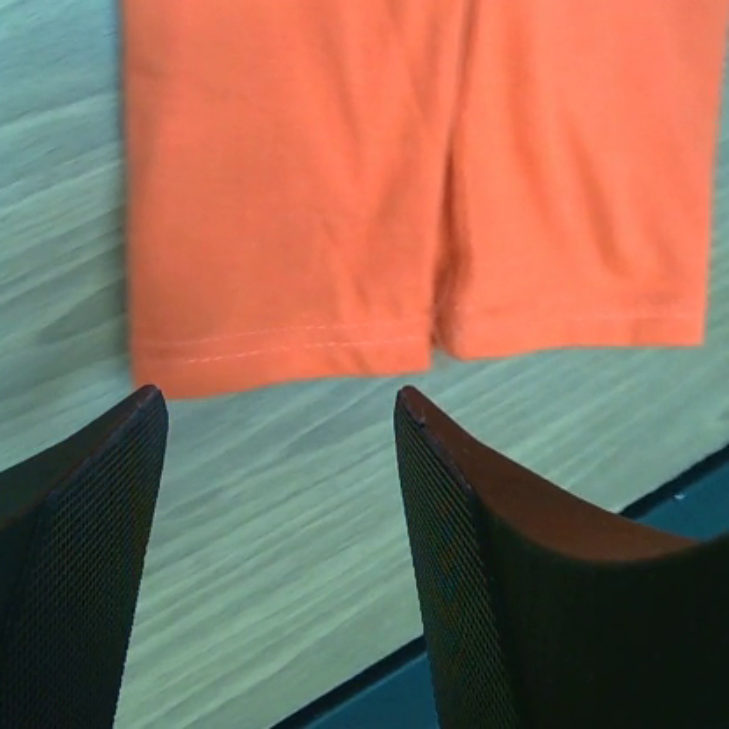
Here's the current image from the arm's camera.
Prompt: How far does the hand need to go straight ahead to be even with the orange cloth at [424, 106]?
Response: 10.0 centimeters

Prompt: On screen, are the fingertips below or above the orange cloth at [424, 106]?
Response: below

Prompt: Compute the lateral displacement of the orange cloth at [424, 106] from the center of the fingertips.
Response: right 4.2 centimeters

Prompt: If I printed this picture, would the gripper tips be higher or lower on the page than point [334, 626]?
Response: higher

